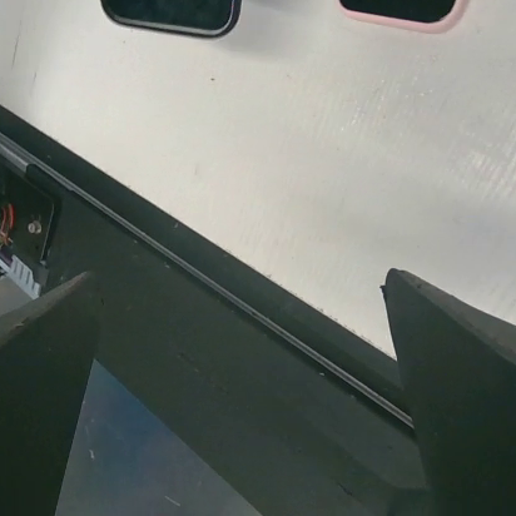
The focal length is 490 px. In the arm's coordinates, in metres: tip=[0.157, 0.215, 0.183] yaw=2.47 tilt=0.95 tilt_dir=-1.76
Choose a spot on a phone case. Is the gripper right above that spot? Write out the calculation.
Phone case: at (440, 26)
Going straight down, the gripper lands at: (402, 231)
Error right in the picture ≈ 0.022 m
Error up in the picture ≈ 0.114 m
Picture right, in the arm's axes = (cos(yaw), sin(yaw)) = (cos(2.47), sin(2.47)) = (-0.783, 0.622)
Picture up, in the arm's axes = (-sin(yaw), cos(yaw)) = (-0.622, -0.783)
Move = error right · picture right + error up · picture up = 0.022 · (-0.783, 0.622) + 0.114 · (-0.622, -0.783) = (-0.088, -0.076) m
Target = tip + move = (0.157, 0.215) + (-0.088, -0.076) = (0.069, 0.139) m
Length of the move = √((-0.088)² + (-0.076)²) = 0.116 m
Lined up (within 0.02 m)? 0.116 ≥ 0.02, so no
